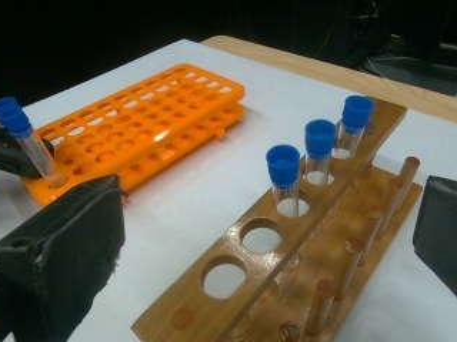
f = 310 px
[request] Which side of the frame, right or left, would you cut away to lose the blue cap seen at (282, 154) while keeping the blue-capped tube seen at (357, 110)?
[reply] Left.
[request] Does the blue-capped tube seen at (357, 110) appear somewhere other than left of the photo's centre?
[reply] Yes.
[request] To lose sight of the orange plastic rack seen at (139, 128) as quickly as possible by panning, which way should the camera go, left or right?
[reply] Right.
